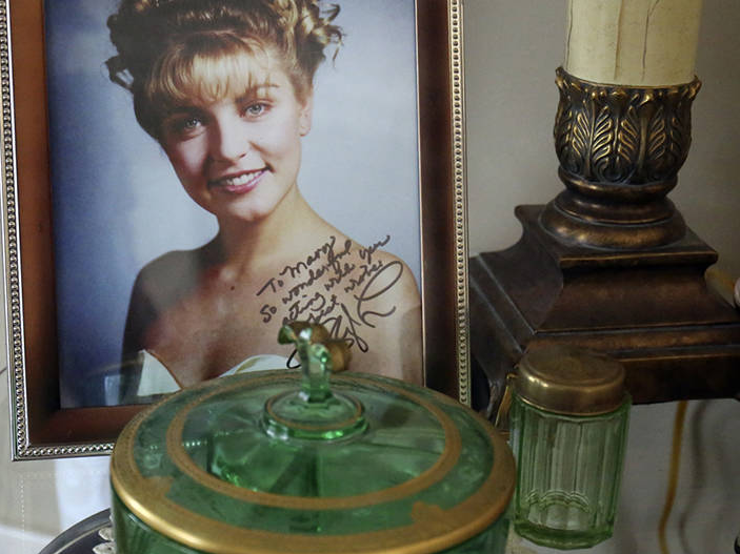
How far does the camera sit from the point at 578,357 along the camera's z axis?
24.8 inches

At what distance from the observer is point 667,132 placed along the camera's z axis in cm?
72

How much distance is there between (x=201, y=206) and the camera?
71 cm

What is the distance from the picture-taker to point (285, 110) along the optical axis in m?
0.71

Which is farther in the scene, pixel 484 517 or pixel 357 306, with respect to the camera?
pixel 357 306

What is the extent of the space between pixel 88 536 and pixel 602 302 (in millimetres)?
328

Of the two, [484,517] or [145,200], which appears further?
[145,200]

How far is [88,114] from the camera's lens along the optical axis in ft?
2.25

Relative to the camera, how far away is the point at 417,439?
57 centimetres

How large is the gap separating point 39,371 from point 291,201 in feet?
0.59

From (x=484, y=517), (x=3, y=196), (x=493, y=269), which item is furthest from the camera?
(x=493, y=269)

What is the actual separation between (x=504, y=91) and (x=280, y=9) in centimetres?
32

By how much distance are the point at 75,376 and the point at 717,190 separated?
54 centimetres

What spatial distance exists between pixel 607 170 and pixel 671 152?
38 mm

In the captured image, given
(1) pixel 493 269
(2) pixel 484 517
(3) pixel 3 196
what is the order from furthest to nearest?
(1) pixel 493 269
(3) pixel 3 196
(2) pixel 484 517

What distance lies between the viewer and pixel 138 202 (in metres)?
0.70

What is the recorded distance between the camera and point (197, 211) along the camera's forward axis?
71cm

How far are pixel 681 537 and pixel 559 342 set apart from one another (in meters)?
0.13

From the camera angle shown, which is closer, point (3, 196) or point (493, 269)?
point (3, 196)

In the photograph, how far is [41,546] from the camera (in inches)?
25.8

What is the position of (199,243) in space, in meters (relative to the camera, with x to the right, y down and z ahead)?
(-0.10, -0.02, 0.71)

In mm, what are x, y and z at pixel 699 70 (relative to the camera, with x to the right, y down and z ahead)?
(249, -157, 934)

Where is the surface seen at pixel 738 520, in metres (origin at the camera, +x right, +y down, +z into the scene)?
(0.21, 0.14, 0.71)
